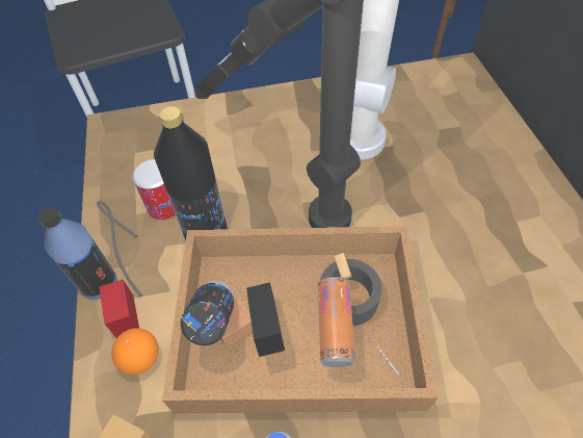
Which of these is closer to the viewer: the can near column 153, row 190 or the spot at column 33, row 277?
the can near column 153, row 190
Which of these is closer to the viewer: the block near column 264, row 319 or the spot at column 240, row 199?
the block near column 264, row 319
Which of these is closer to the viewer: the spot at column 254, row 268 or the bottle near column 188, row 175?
the bottle near column 188, row 175
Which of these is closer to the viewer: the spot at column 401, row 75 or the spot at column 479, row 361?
the spot at column 479, row 361
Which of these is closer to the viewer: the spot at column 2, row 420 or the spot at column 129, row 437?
the spot at column 129, row 437
